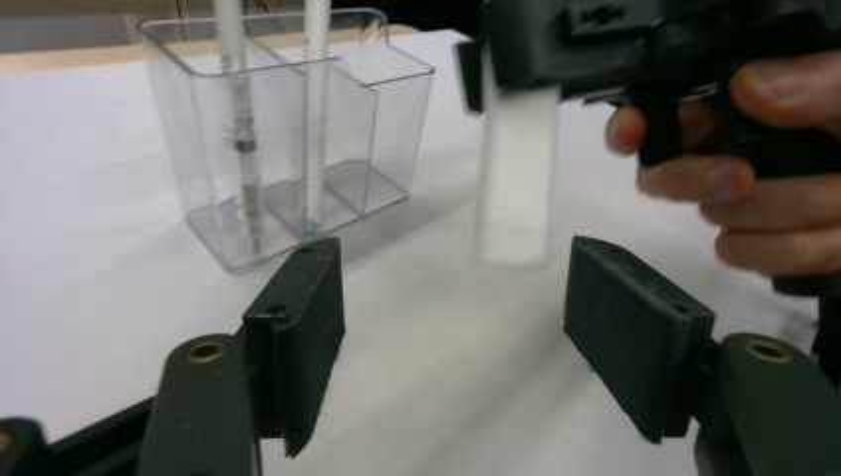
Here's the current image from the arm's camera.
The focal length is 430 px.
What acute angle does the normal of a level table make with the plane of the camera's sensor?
40 degrees
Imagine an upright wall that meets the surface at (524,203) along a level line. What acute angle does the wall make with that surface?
40 degrees
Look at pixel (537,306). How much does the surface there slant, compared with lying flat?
0 degrees
